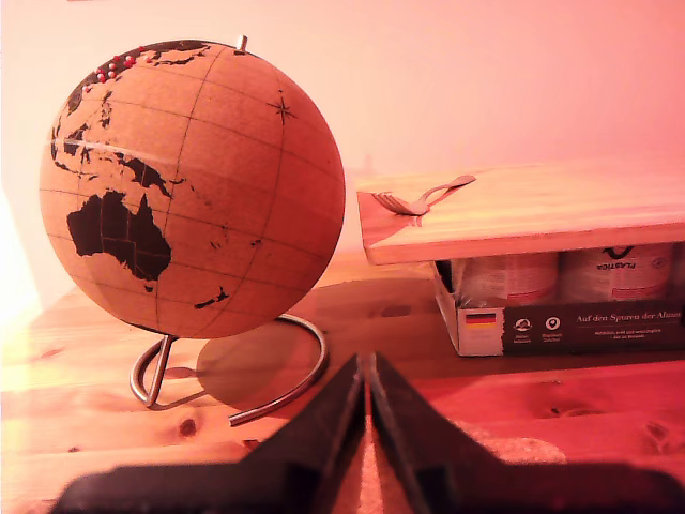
Which would the camera see as farther away: the surface at column 103, row 20 or the cork globe at pixel column 193, row 187?

surface at column 103, row 20

Depth reading at the surface at column 413, row 470? Answer in millimeters. Just the number.

77

Less than 500 mm from the camera: is that where the surface at column 488, row 130 is? Write 1 for yes and 0 for no.

0

Could you check if the surface at column 192, row 287 is closer to the camera than 900 mm? Write 1 for yes and 0 for no.

1

As seen in the photo, which lies farther from the camera: the surface at column 472, row 404 or the surface at column 176, row 363?

surface at column 176, row 363

Camera-to-surface at column 427, row 437 range? Answer in millimeters. Just the number.

87

